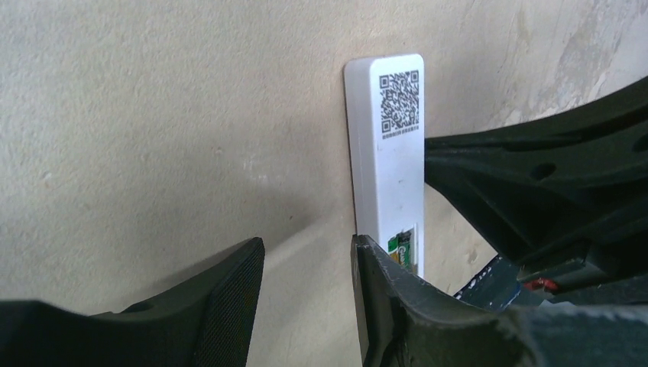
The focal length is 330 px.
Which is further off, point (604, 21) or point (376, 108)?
point (604, 21)
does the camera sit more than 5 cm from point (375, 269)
yes
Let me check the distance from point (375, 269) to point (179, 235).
8 cm
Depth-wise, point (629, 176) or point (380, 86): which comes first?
point (629, 176)
